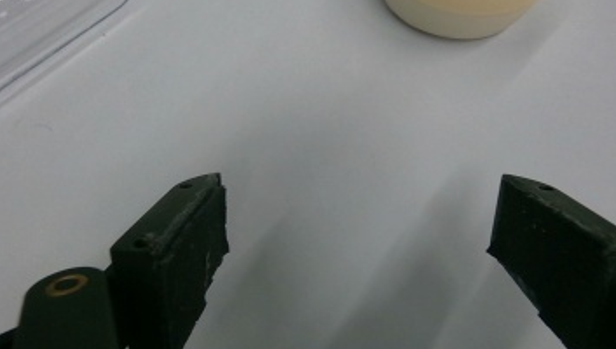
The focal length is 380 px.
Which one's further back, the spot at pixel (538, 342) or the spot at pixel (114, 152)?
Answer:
the spot at pixel (114, 152)
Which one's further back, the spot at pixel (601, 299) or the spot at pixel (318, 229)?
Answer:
the spot at pixel (318, 229)
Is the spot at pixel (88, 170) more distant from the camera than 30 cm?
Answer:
nope
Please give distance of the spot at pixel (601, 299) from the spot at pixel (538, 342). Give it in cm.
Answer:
approximately 5.6 cm
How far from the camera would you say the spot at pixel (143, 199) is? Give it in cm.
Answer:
approximately 13.2 cm
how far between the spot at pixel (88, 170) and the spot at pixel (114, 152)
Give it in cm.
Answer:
approximately 1.0 cm
